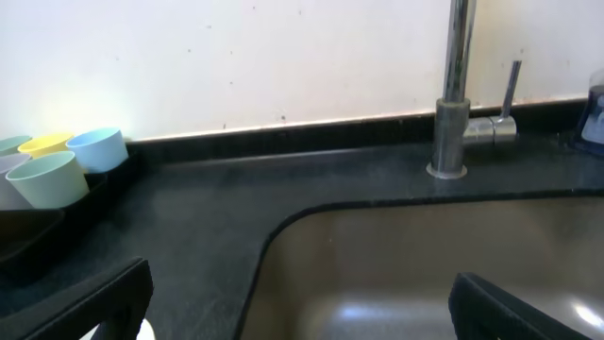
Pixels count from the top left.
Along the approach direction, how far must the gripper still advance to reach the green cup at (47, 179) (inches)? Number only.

10.1

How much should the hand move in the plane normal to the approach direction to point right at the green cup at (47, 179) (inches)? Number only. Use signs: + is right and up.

-12.6, -4.4

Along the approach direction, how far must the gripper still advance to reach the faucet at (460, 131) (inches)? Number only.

11.2

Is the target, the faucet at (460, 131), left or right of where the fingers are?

right

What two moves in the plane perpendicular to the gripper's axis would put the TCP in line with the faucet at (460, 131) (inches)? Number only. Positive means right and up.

7.3, -2.2

